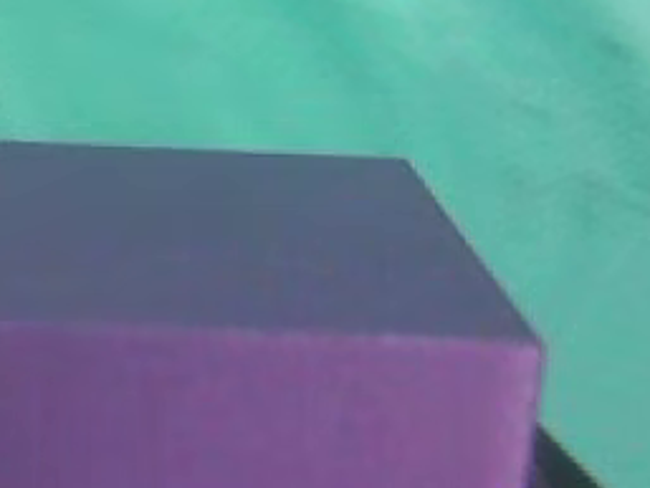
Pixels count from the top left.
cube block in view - True.
